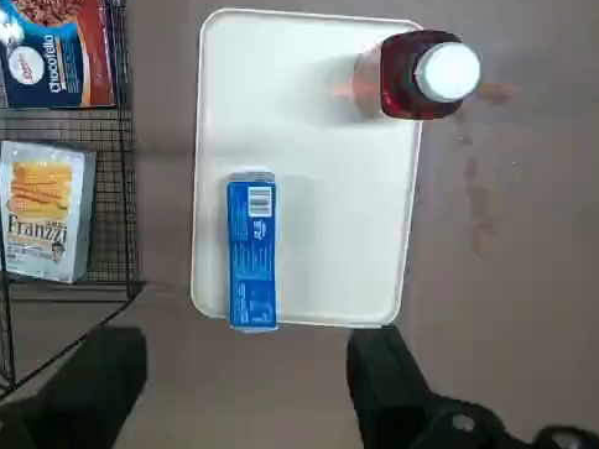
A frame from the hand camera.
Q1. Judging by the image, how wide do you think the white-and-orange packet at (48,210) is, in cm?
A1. Around 10.1cm across.

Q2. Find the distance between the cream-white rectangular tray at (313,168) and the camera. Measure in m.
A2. The camera is 0.585m from the cream-white rectangular tray at (313,168).

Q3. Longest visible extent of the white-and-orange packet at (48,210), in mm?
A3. I make the white-and-orange packet at (48,210) about 162mm.

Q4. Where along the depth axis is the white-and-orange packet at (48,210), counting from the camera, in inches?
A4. 21.6in or so.

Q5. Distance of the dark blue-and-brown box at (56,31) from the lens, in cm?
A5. Maybe 50.1cm.

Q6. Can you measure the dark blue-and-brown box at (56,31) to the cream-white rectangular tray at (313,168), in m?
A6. Around 0.323m.

